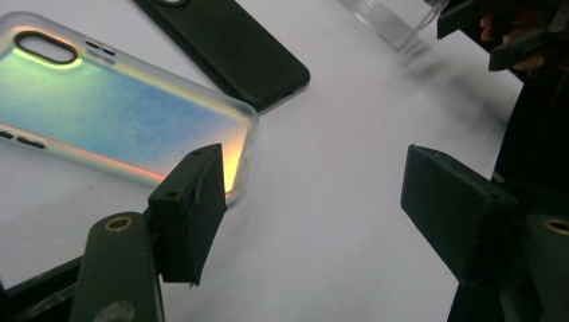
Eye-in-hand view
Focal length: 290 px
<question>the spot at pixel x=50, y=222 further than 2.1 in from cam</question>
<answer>yes</answer>
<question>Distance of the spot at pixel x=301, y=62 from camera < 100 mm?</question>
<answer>no</answer>
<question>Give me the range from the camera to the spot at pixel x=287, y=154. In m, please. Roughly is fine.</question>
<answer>Estimated at 0.20 m.</answer>
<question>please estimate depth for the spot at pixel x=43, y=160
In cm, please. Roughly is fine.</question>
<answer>That's 14 cm.</answer>
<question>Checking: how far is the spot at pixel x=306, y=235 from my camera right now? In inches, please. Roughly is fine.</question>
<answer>I'd estimate 7 in.</answer>
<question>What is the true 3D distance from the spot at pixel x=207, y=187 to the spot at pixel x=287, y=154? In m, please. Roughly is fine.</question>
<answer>~0.11 m</answer>
